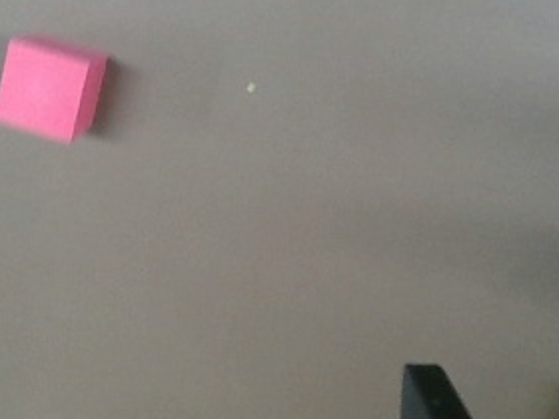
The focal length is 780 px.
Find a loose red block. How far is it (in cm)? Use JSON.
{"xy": [50, 88], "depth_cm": 54.5}
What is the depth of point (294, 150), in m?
0.597
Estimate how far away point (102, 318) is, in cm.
63.6
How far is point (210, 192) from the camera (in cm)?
60.9
